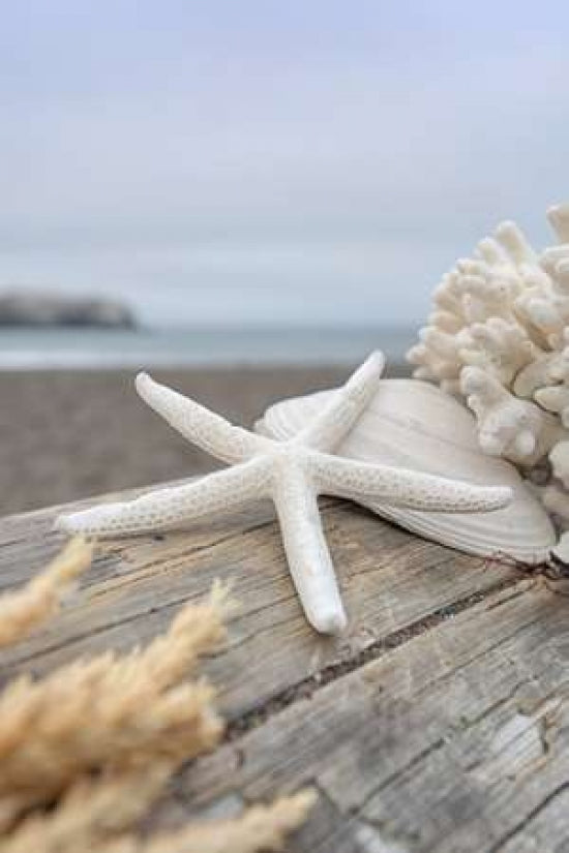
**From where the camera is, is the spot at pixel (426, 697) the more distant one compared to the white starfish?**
no

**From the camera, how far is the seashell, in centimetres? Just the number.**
42.8

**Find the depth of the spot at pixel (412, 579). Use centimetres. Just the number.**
38.5

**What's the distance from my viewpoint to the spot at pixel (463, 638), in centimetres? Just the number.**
36.1

